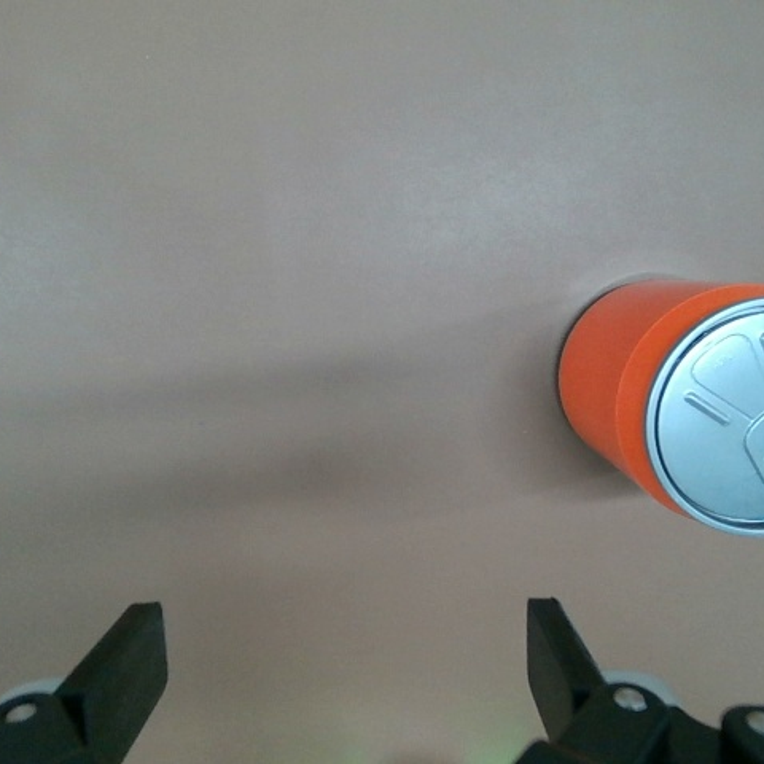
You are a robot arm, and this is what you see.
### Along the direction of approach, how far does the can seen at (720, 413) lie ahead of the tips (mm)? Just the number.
248

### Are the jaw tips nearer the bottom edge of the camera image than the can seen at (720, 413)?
yes

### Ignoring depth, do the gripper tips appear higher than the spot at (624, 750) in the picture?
yes

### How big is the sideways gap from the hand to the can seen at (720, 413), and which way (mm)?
right 236

